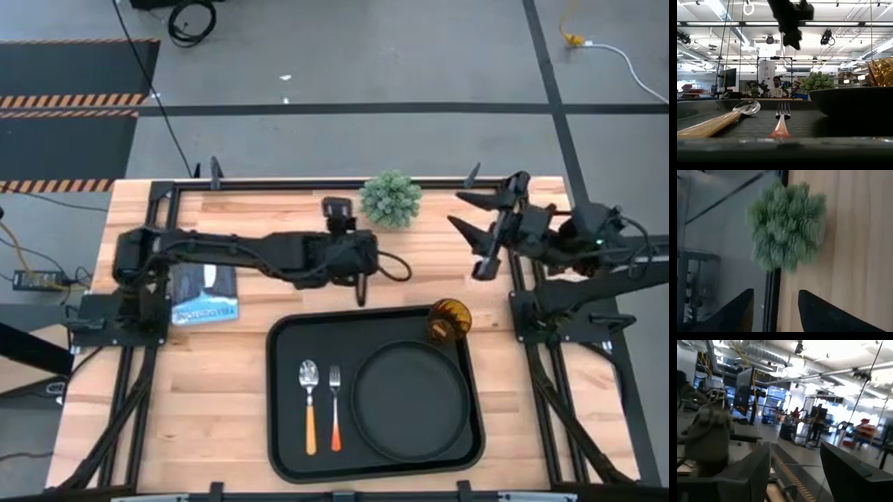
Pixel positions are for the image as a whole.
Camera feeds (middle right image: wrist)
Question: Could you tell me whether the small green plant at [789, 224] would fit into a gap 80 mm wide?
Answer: nope

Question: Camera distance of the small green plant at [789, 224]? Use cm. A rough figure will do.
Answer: 25 cm

